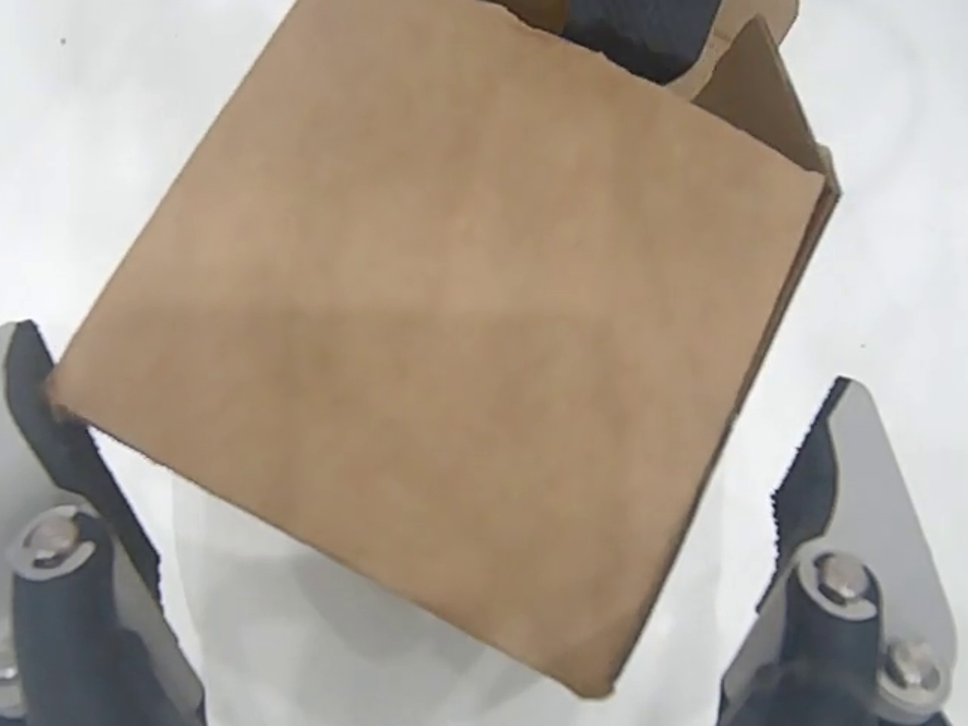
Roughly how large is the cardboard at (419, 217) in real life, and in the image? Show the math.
Actual size: about 8.3 cm
Endpoints: (223, 109), (742, 395)
Apparent size = sqrt((742 - 223)^2 + (395 - 109)^2) = 593 px
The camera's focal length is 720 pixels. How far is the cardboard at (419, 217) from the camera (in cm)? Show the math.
Depth = focal length * actual size / apparent size = 720 * 8.3 / 593 = 10.1 cm
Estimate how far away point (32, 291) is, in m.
0.172
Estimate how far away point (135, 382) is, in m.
0.093
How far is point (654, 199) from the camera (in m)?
0.103
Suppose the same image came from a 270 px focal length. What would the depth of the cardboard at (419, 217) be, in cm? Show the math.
Depth = focal length * actual size / apparent size = 270 * 8.3 / 593 = 3.8 cm
